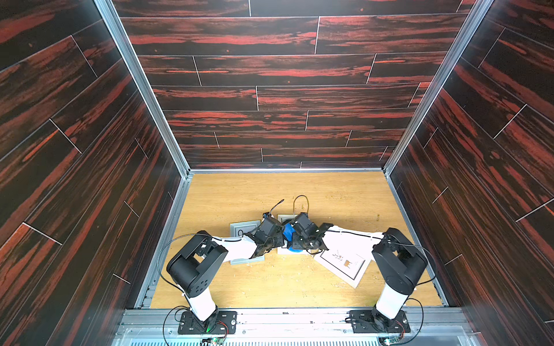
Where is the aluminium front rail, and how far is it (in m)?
(252, 326), 0.748 m
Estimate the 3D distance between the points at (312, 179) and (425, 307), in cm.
74.0
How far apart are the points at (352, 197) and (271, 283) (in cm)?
60.0
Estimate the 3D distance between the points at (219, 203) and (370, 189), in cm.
81.6
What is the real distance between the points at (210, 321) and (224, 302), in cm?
16.1
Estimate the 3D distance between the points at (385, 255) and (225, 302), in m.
0.617
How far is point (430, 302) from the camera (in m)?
0.798
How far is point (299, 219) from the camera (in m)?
0.728
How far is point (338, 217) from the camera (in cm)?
102.5
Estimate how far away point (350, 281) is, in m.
0.832
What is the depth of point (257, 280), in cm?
84.8
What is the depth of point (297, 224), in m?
0.739
